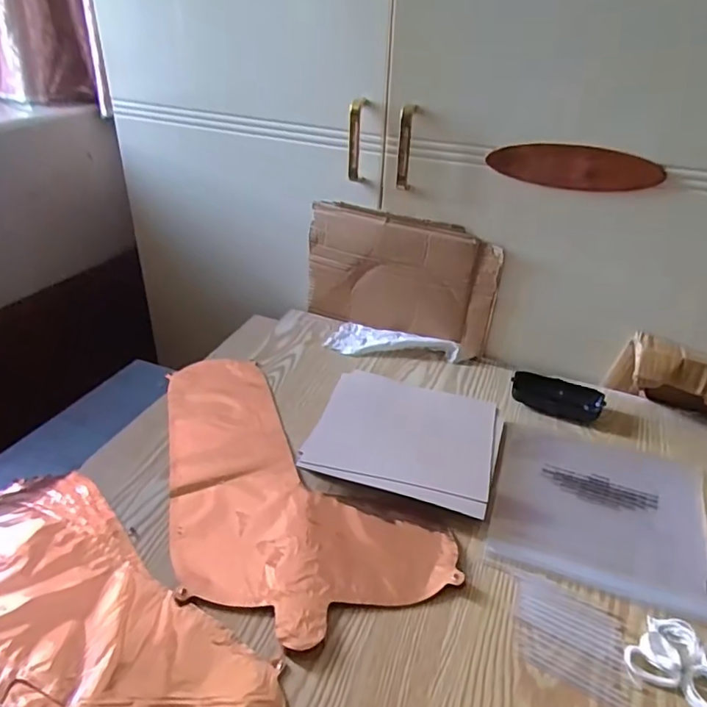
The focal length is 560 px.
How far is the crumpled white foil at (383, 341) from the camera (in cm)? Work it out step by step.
Edge pixels: (330, 335), (457, 358)
Real span ≈ 18.3 cm
Span in the image = √((457 - 330)² + (358 - 335)²) = 129 px
Distance from the camera = focal length · real span / span in the image = 560 · 18.3 / 129 = 79.4 cm
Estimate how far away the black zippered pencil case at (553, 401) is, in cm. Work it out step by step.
Edge pixels: (512, 384), (602, 411)
Real span ≈ 11.8 cm
Span in the image = √((602 - 512)² + (411 - 384)²) = 94 px
Distance from the camera = focal length · real span / span in the image = 560 · 11.8 / 94 = 70.3 cm
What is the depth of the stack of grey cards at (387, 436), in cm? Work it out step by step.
Edge pixels: (302, 445), (489, 500)
Real span ≈ 22.2 cm
Span in the image = √((489 - 302)² + (500 - 445)²) = 195 px
Distance from the camera = focal length · real span / span in the image = 560 · 22.2 / 195 = 63.8 cm
